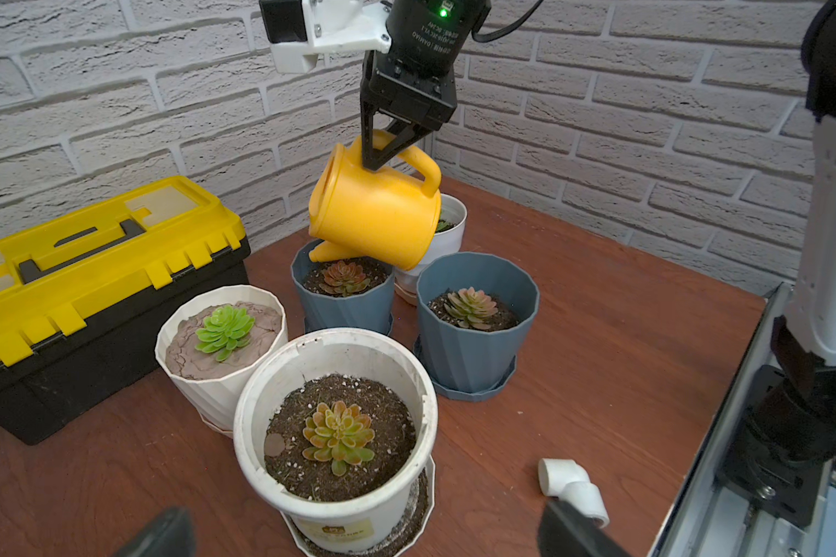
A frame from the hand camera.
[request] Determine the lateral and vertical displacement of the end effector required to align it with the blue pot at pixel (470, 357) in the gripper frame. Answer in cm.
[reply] The in-plane displacement from the gripper axis to the blue pot at pixel (470, 357) amounts to 11.2 centimeters to the right and 14.3 centimeters down.
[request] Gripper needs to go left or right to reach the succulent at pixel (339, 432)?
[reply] Horizontally, the succulent at pixel (339, 432) is offset from the gripper to the left.
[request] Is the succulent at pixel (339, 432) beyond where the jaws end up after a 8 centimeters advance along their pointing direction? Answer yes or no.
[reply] Yes.
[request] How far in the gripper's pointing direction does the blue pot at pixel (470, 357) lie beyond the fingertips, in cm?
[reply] Projected onto the approach axis, the distance from the fingertips to the blue pot at pixel (470, 357) comes to 27.8 centimeters.
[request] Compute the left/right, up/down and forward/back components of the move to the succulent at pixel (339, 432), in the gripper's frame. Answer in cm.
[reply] Using the gripper's own axes, the move from the fingertips to the succulent at pixel (339, 432) is 2.5 centimeters to the left, 14.0 centimeters down and 17.1 centimeters forward.
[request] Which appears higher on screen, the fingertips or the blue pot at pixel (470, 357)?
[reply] In the photo, the blue pot at pixel (470, 357) appears higher than the fingertips.
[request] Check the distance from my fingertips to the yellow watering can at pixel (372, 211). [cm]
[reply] The distance from the fingertips to the yellow watering can at pixel (372, 211) is 29.8 centimeters.
